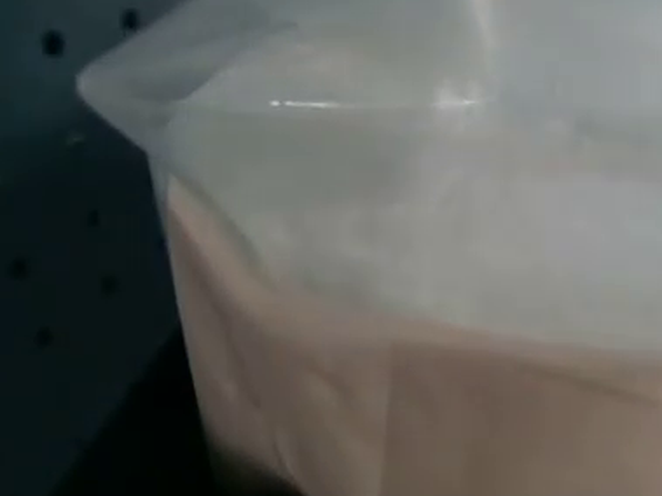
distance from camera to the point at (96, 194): 6.9 inches
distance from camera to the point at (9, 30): 5.5 inches
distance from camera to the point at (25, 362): 6.8 inches
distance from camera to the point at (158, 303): 8.6 inches
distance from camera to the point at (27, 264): 6.4 inches
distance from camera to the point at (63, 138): 6.3 inches
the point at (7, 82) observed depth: 5.6 inches
